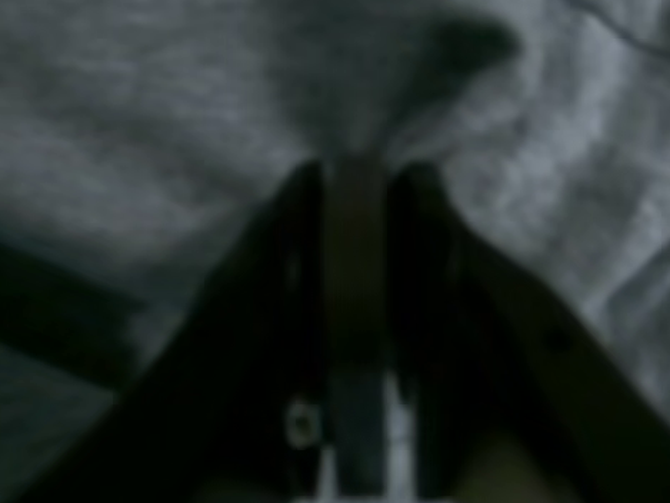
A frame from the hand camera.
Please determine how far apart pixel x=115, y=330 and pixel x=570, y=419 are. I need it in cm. 11cm
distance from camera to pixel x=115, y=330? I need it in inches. 6in
